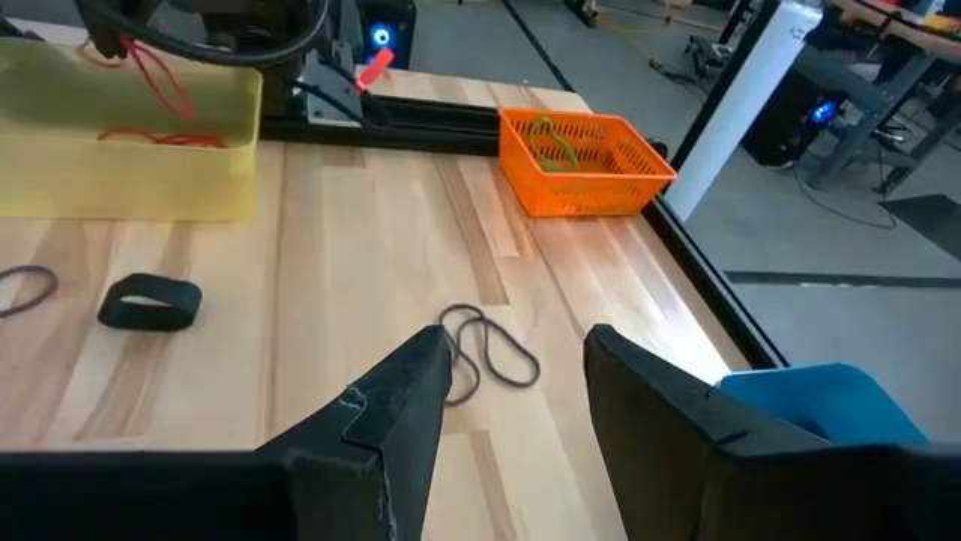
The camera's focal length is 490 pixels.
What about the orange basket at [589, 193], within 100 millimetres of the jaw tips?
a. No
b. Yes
a
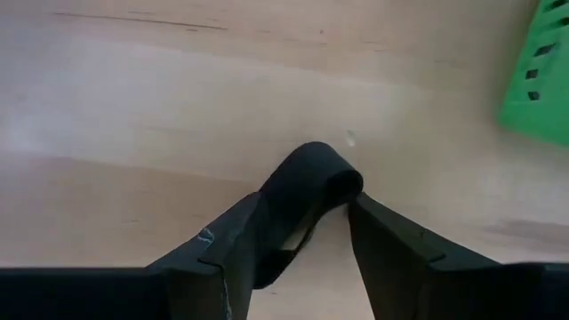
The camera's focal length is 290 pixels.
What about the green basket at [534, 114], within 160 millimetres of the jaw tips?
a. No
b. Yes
b
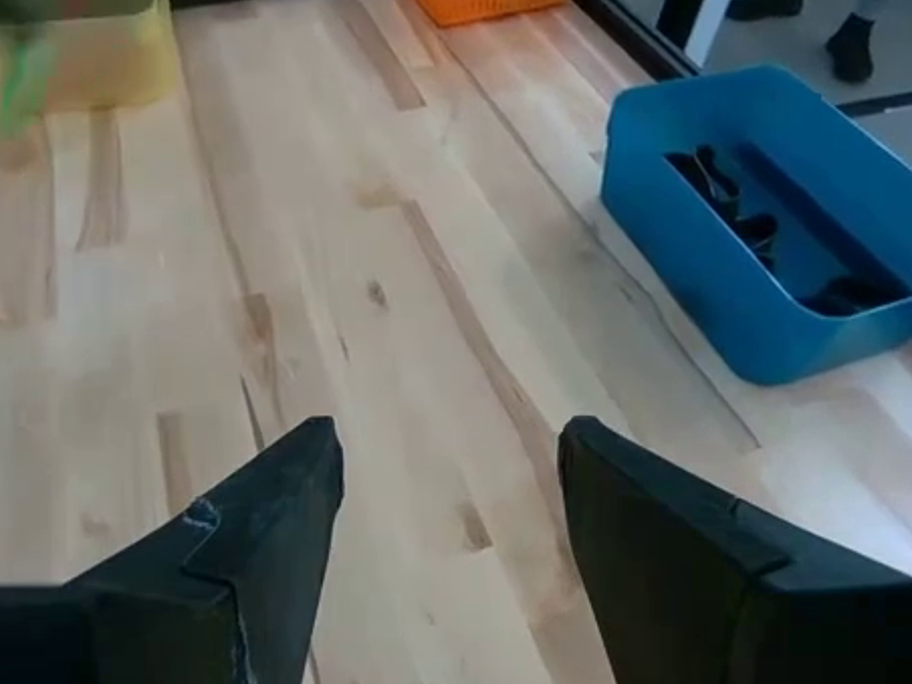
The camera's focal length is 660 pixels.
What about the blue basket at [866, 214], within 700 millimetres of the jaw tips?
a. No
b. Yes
b
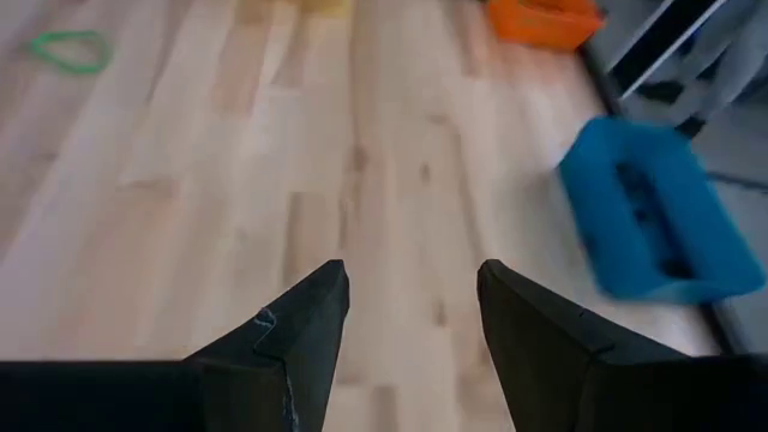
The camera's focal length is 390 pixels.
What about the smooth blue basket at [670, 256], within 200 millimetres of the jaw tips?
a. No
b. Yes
a
